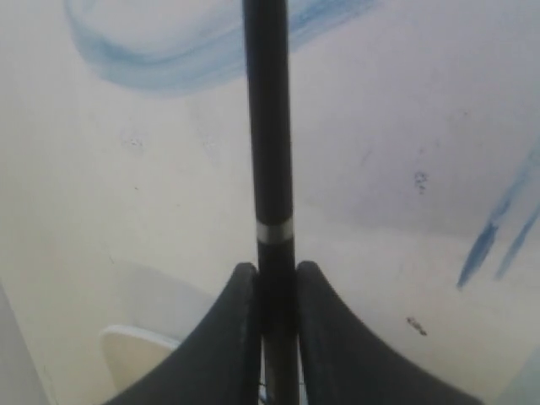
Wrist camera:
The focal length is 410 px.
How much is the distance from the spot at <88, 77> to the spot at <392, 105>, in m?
Somewhere around 0.158 m.
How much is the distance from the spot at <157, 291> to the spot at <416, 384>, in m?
Somewhere around 0.194 m.
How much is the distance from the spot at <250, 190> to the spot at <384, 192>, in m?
Somewhere around 0.055 m.
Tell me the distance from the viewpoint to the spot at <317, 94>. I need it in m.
Roughly 0.130 m from the viewpoint.
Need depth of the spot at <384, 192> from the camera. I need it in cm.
Roughly 12.7 cm from the viewpoint.
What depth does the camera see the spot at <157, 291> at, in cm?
23.5 cm.
